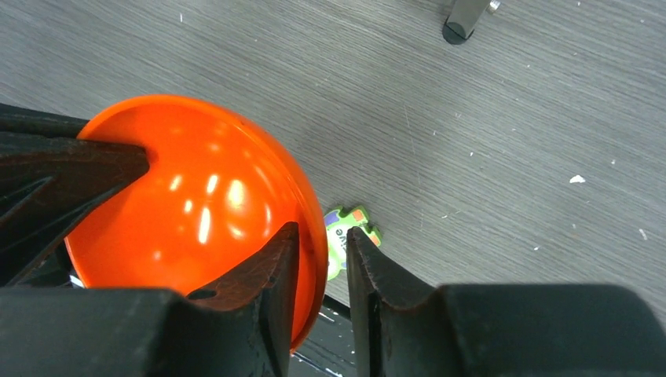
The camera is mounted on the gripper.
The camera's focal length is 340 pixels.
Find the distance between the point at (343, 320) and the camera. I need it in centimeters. That's 31.8 centimeters.
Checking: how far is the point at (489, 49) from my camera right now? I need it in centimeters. I'd estimate 26.4 centimeters.
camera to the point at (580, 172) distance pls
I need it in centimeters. 26.4 centimeters or so.
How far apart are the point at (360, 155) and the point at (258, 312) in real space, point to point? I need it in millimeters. Roughly 240 millimeters in a straight line.
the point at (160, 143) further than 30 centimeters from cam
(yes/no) no
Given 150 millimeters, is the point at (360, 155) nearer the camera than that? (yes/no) no
